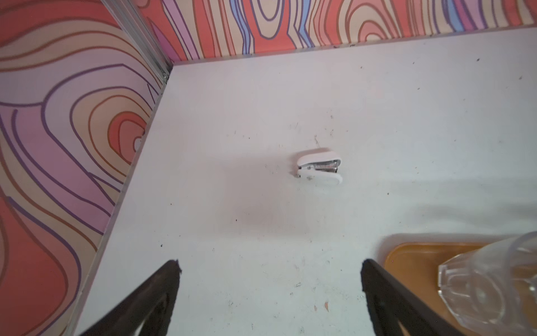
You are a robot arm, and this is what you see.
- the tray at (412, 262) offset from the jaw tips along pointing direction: 3 inches
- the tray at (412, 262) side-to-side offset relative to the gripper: 6 inches to the right
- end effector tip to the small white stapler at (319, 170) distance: 7 inches
